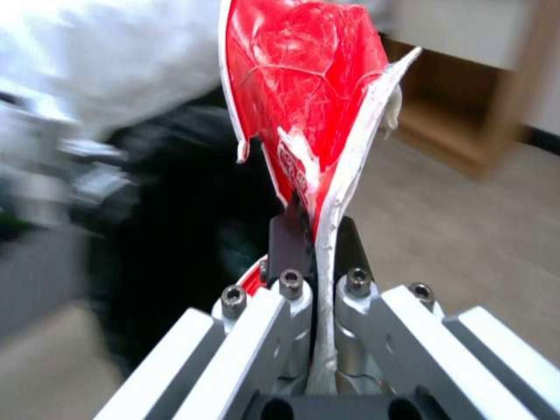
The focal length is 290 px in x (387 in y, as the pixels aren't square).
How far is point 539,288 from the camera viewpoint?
0.668m

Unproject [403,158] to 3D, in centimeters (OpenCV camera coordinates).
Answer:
(44.5, -14.9, 103.6)

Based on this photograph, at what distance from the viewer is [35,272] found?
675 millimetres

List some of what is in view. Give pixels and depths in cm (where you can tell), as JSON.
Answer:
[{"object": "packet", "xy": [304, 111], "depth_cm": 12.7}, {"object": "dark bin", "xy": [175, 221]}]

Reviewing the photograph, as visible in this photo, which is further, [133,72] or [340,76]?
[133,72]

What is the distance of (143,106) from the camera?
2.163 ft

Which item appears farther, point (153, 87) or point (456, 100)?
point (456, 100)

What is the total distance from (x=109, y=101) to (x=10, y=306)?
44.5 centimetres

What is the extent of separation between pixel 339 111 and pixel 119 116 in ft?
2.185

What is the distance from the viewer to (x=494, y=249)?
2.456 feet

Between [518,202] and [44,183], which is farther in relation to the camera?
[518,202]

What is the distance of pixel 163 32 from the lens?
619mm

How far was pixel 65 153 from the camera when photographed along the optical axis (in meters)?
0.302

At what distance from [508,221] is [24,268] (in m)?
1.258

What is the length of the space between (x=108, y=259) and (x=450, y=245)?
0.793m

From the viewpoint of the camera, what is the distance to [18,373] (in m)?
0.630

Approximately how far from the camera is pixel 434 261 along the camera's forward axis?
738 millimetres

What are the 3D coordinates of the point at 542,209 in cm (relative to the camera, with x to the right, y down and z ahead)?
(75.9, -0.7, 82.7)
